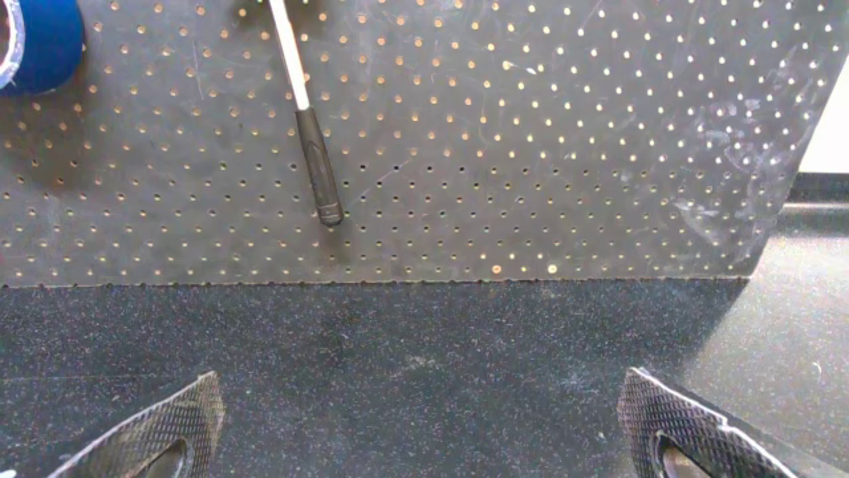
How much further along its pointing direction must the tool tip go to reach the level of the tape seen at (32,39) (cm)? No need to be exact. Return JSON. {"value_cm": 19}
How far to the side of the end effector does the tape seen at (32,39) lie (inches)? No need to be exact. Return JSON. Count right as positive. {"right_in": -9}
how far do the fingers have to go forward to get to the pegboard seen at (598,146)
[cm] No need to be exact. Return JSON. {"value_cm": 27}
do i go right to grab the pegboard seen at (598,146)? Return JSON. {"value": true}
